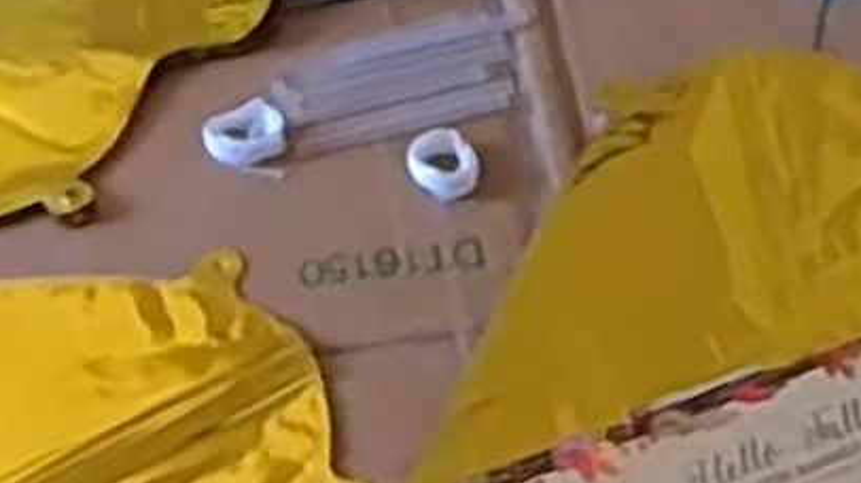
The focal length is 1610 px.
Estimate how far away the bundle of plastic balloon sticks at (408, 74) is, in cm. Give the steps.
Endpoints: (269, 100), (514, 47)
Real span ≈ 9.5 cm
Apparent span = √((514 - 269)² + (100 - 47)²) = 251 px
Distance = focal length × real span / apparent span = 1610 × 9.5 / 251 = 60.9 cm
